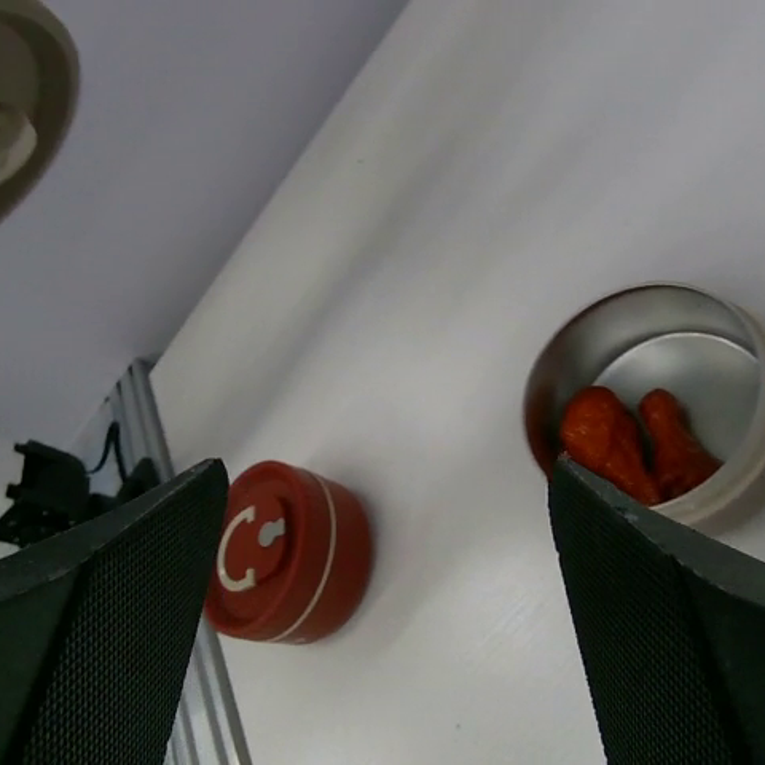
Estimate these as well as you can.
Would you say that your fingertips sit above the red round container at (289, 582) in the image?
Yes.

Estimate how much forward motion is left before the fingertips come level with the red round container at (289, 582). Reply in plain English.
The red round container is 7 cm ahead.

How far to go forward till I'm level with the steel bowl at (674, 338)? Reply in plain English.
Around 14 cm forward.

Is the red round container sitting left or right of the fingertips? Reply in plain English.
Left.

